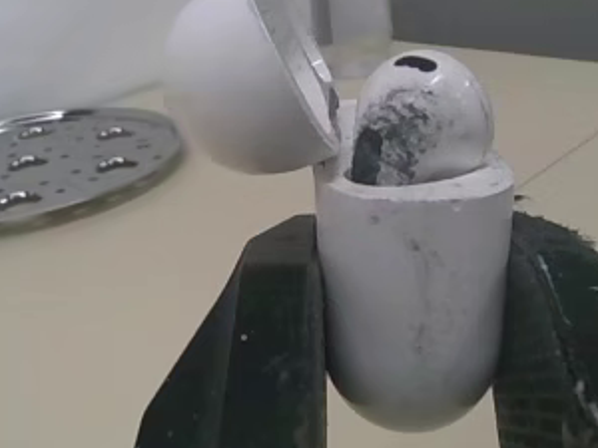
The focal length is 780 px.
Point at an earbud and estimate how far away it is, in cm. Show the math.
Position in the image: (425, 116)
Edge pixels: (358, 113), (490, 127)
Size in the image = √((490 - 358)² + (127 - 113)²) = 133 px
Actual size ≈ 1.3 cm
Distance from the camera = focal length × actual size / size in the image = 780 × 1.3 / 133 = 7.6 cm
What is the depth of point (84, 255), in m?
0.42
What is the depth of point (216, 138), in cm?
8.0
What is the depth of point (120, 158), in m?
0.53
